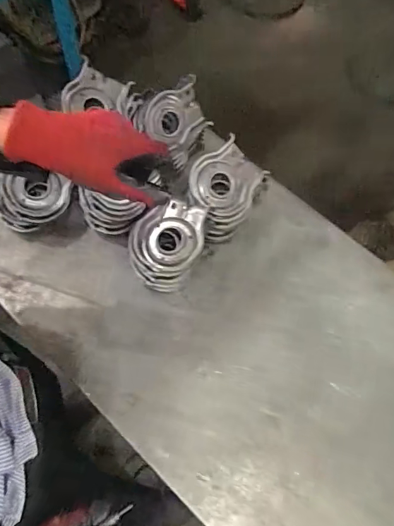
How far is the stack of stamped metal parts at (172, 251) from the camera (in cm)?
67.6
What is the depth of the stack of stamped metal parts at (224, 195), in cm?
71.3
